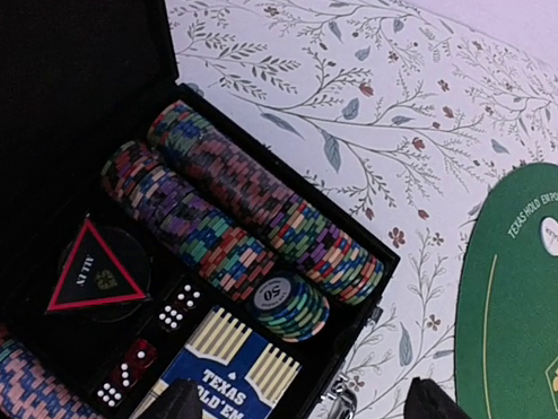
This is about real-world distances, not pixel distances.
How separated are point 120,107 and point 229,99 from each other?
101 mm

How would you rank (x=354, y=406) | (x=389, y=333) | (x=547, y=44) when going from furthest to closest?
1. (x=547, y=44)
2. (x=389, y=333)
3. (x=354, y=406)

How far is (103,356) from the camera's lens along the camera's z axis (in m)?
0.203

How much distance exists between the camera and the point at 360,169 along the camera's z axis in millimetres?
323

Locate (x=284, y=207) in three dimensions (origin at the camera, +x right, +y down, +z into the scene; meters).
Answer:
(0.003, -0.001, 0.239)

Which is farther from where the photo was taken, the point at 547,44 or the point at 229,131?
the point at 547,44

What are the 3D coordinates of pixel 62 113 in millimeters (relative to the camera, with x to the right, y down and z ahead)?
(-128, -56, 198)

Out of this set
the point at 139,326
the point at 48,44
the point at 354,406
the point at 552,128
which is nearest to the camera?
the point at 48,44

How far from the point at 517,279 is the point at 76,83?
41.5 cm

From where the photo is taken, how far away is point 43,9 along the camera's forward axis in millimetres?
149

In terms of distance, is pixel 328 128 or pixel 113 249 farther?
pixel 328 128

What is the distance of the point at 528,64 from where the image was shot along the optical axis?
507 millimetres

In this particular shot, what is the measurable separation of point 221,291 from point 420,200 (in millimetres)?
202

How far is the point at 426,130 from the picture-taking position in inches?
14.38

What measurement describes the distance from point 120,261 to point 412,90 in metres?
0.328

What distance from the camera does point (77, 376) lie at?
0.192 m

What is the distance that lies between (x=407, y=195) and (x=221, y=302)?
0.191 meters

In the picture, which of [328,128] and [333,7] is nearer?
[328,128]

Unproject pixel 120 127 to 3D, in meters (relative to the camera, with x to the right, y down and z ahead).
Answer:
(-0.102, -0.052, 0.230)

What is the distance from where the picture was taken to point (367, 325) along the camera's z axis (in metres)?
0.276

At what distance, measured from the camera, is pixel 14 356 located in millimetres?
167

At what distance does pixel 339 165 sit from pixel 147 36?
18.2cm

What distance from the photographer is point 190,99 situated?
0.848 ft
